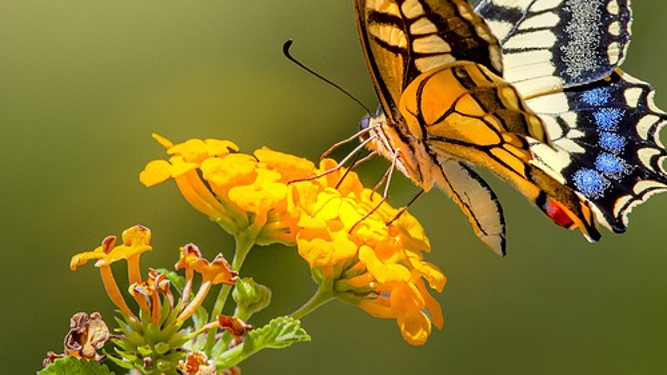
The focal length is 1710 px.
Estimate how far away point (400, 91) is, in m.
0.246
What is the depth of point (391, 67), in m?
0.244
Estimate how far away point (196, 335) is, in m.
0.195
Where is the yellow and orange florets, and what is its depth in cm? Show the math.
Position in the image: (312, 224)
Edge pixels: (156, 139), (439, 306)
Apparent size = √((439 − 156)² + (306 − 139)²) = 329 px
Physical size ≈ 4.0 cm
Depth = focal length × physical size ÷ apparent size = 1710 × 4.0 ÷ 329 = 20.8 cm
